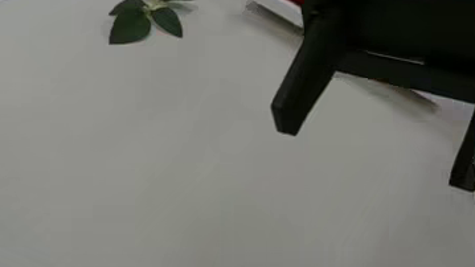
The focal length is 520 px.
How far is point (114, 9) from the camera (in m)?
0.660
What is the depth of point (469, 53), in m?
0.235
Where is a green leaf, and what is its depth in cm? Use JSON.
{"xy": [129, 25], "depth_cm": 64.1}
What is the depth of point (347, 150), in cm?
59.4
